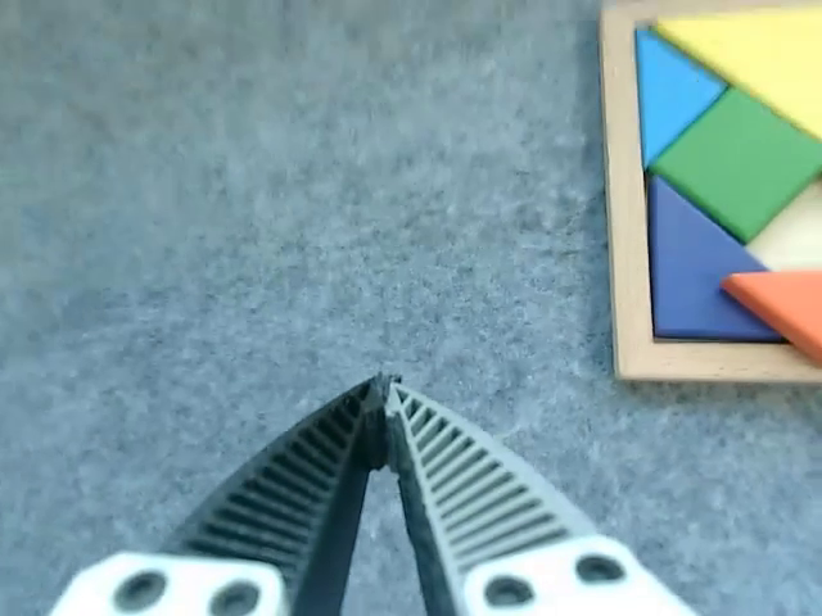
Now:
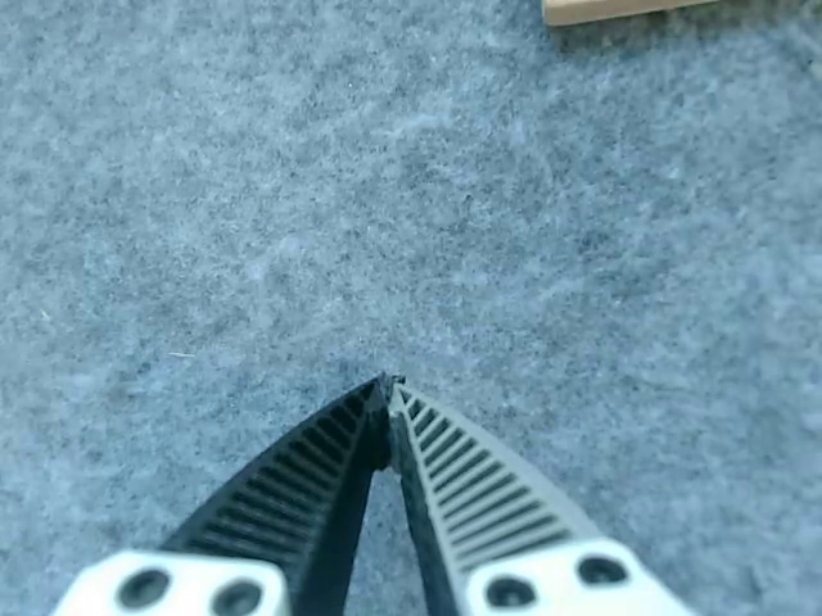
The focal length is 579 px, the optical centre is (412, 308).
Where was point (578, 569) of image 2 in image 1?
on the gripper
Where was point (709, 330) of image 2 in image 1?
out of view
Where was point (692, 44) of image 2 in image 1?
[733, 398]
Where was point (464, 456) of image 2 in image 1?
on the gripper
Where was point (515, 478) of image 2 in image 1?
on the gripper
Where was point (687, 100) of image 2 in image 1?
[728, 442]
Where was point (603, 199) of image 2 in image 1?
[659, 512]
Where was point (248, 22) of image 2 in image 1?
[384, 318]
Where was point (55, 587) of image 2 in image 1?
out of view
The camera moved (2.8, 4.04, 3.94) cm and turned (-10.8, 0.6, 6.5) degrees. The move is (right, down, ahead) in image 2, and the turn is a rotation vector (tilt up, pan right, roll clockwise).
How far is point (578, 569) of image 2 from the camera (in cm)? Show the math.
Match in image 1: it moves with the camera, so can't triangulate
Estimated depth: about 7.5 cm
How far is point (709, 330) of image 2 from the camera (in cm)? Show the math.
Match in image 1: out of view, so can't triangulate
Estimated depth: about 11.9 cm
